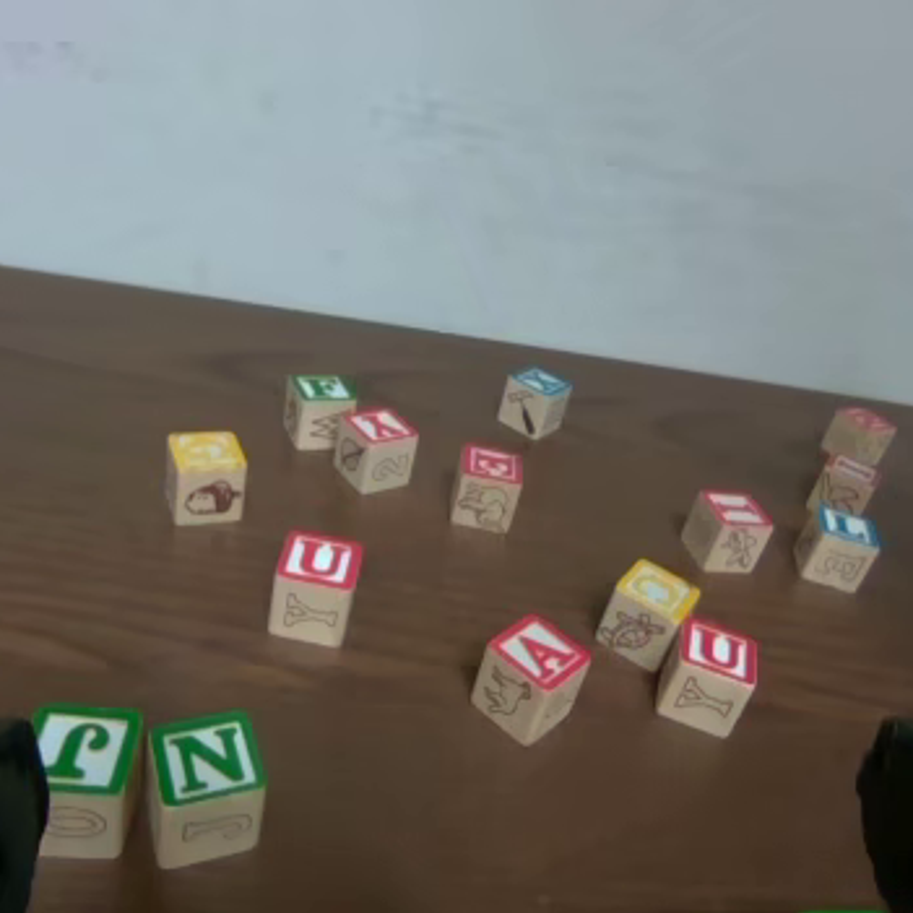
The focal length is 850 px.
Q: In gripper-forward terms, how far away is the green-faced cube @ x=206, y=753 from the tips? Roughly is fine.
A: 11 centimeters
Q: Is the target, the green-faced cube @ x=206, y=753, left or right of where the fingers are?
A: left
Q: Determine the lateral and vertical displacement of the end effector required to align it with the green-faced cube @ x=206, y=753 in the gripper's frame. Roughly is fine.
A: left: 7 centimeters, then down: 11 centimeters
